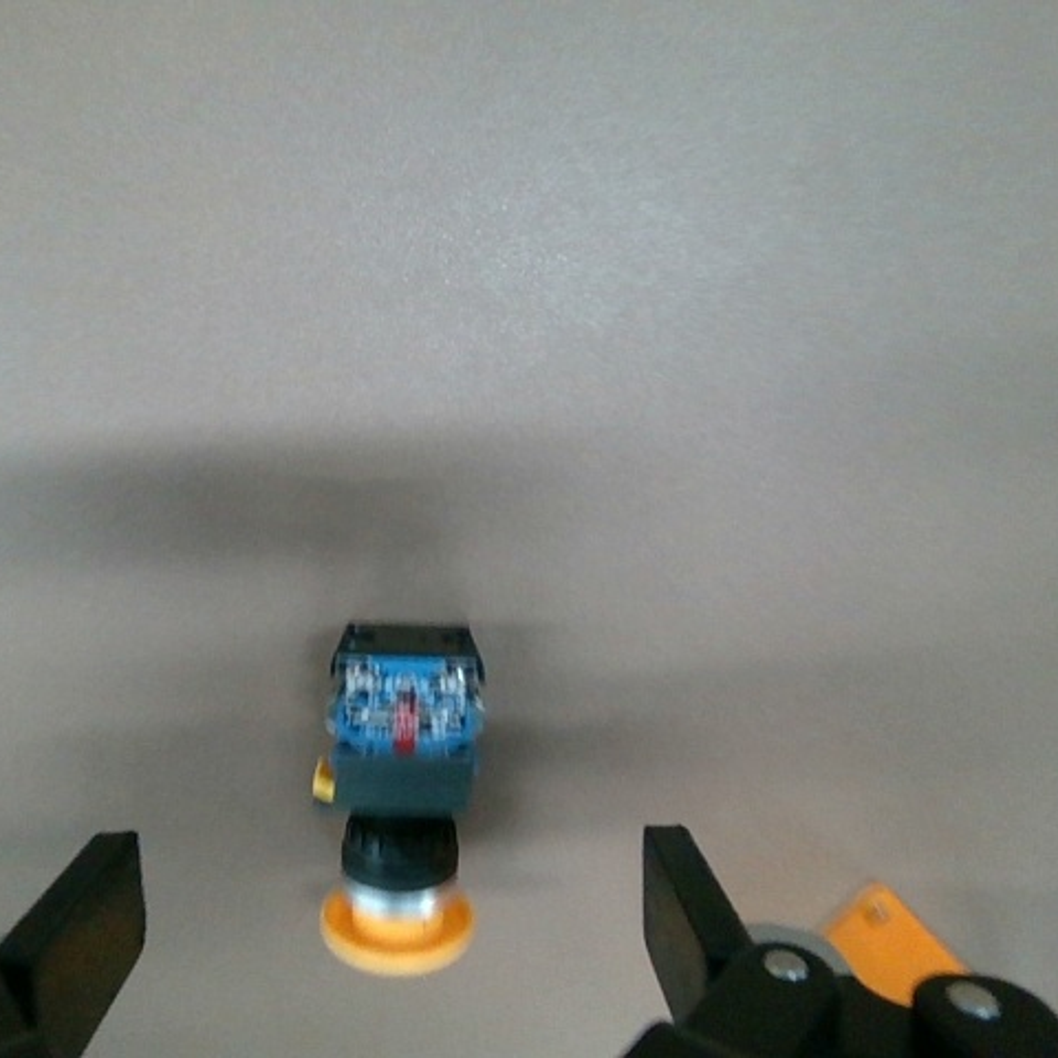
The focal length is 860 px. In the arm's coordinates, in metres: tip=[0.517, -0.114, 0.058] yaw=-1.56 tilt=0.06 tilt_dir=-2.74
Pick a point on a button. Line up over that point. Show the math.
Button: at (402, 759)
Going straight down, the gripper lands at: (396, 760)
Error right in the image ≈ 0.001 m
Error up in the image ≈ 0.000 m
Image right, in the arm's axes = (cos(yaw), sin(yaw)) = (cos(-1.56), sin(-1.56)) = (0.011, -1.000)
Image up, in the arm's axes = (-sin(yaw), cos(yaw)) = (1.000, 0.011)
Move = error right × image right + error up × image up = 0.001 × (0.011, -1.000) + 0.000 × (1.000, 0.011) = (0.000, -0.001) m
Goal = tip + move = (0.517, -0.114) + (0.000, -0.001) = (0.517, -0.115) m
Distance to move = √(0.000² + (-0.001)²) = 0.001 m
Already lined up (within 0.02 m)? 0.001 < 0.02, so yes
